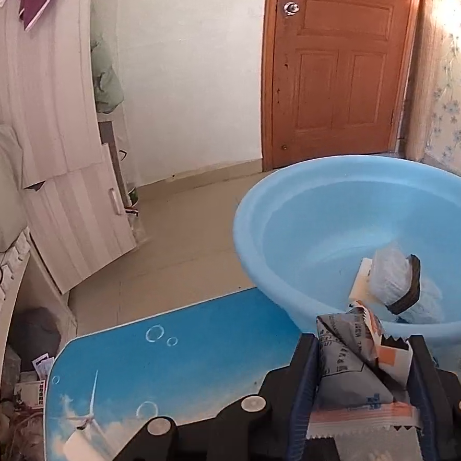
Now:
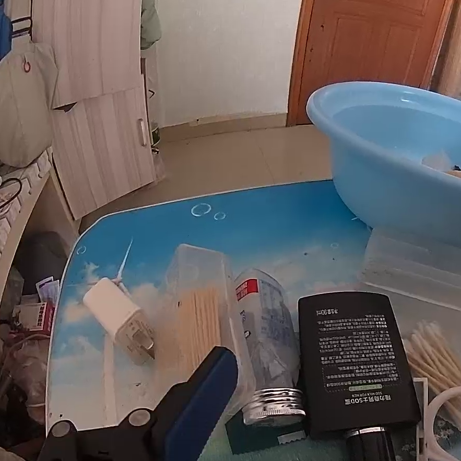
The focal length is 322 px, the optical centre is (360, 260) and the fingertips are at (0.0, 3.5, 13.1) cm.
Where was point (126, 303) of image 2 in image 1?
[96, 458]
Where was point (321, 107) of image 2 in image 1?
[247, 225]
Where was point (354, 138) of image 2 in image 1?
[271, 281]
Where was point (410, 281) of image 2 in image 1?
[355, 423]
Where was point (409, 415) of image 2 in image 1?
out of view
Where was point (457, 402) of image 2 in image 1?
out of view
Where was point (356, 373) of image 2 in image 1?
out of view
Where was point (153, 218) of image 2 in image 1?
[112, 345]
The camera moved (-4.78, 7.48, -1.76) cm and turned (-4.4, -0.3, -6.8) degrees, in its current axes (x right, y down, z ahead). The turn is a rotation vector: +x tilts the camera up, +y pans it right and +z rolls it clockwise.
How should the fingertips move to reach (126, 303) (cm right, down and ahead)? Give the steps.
Match in image 1: (96, 458)
Lens distortion: too large to triangulate
Depth ≈ 14.9 cm
Right of the camera ≈ -13.5 cm
Down from the camera ≈ 2.5 cm
From the fingertips = (right, down, depth) - fingertips = (-13.5, 2.5, 14.9) - (0.0, 3.5, 13.1) = (-13.5, -1.0, 1.8) cm
Between the fingers? no
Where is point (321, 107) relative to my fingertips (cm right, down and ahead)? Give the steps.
Match in image 1: (247, 225)
Lens distortion: too large to triangulate
Depth ≈ 26.3 cm
Right of the camera ≈ -3.4 cm
Down from the camera ≈ -13.7 cm
From the fingertips = (right, down, depth) - fingertips = (-3.4, -13.7, 26.3) - (0.0, 3.5, 13.1) = (-3.4, -17.2, 13.2) cm
Between the fingers? no
